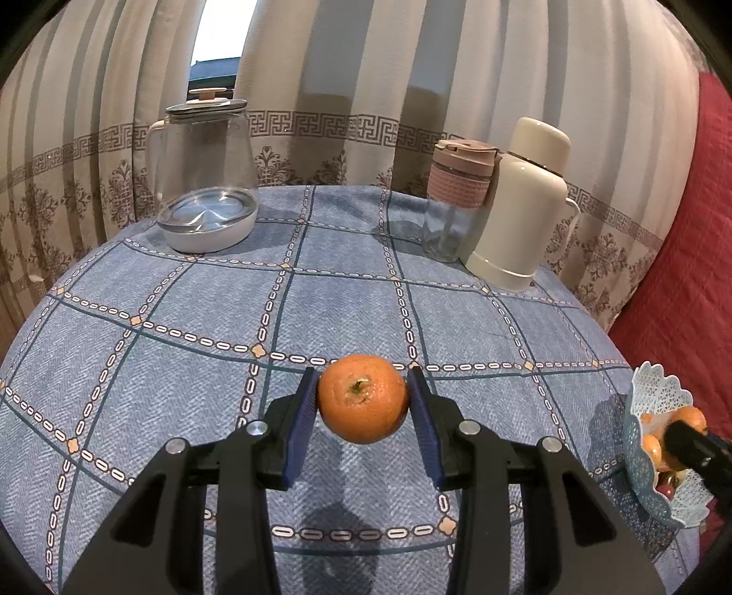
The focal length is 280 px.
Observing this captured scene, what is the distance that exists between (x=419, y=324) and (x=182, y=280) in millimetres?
251

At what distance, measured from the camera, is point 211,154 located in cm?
28.2

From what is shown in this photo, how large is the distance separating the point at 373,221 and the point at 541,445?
425 mm

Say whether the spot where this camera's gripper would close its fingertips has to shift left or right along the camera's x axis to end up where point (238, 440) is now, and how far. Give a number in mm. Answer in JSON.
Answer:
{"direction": "left", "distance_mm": 37}

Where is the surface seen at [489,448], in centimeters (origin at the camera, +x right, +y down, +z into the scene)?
(3.6, 4.2, 6.6)

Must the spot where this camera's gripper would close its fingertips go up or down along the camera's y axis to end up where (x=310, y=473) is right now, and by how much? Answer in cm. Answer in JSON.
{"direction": "down", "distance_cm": 6.8}

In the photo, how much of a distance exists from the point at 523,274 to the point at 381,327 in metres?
0.253

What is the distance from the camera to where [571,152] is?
1.430ft

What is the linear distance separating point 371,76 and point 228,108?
26.3 centimetres

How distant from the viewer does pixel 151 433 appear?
0.131 metres

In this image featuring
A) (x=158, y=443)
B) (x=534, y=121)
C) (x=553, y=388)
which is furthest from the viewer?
(x=534, y=121)

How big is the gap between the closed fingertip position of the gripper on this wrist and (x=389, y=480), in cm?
7.9

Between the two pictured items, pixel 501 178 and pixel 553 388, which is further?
pixel 501 178

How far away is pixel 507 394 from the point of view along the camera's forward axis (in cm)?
21.3

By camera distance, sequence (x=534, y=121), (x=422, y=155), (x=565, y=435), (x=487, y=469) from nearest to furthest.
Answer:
(x=487, y=469), (x=565, y=435), (x=534, y=121), (x=422, y=155)

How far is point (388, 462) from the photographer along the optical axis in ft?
0.516

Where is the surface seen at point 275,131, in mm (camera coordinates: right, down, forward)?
(-160, -314, 431)

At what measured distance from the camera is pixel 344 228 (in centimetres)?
42.1

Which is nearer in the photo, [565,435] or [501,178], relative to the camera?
[565,435]

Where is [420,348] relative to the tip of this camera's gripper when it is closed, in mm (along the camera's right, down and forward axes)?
(52, 7, 113)

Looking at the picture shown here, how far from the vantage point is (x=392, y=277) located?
331mm

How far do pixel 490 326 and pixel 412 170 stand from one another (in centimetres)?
37.3

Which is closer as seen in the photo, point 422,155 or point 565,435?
point 565,435

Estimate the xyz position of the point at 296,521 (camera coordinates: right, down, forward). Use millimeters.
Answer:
(-37, 122, 117)

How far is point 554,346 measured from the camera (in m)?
0.274

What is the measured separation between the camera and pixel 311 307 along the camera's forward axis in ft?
0.855

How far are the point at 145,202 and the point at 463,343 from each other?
609 millimetres
